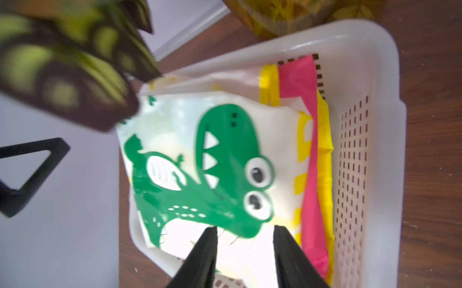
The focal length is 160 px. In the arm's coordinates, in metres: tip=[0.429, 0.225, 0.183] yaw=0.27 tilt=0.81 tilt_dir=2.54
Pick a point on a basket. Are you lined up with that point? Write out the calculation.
Basket: pixel (352, 48)
Going straight down, the gripper lands at: (272, 218)
Offset right in the image ≈ 0.061 m
Offset up in the image ≈ 0.120 m
Image right, in the arm's axes = (cos(yaw), sin(yaw)) = (cos(0.27), sin(0.27)) = (0.964, 0.267)
Image up, in the arm's axes = (-sin(yaw), cos(yaw)) = (-0.267, 0.964)
Move = offset right · image right + offset up · image up = 0.061 · (0.964, 0.267) + 0.120 · (-0.267, 0.964) = (0.027, 0.132) m
Goal = tip + move = (0.429, 0.225) + (0.027, 0.132) = (0.456, 0.357) m
Distance to move = √(0.027² + 0.132²) = 0.135 m
Lined up (within 0.02 m)? 0.135 ≥ 0.02, so no
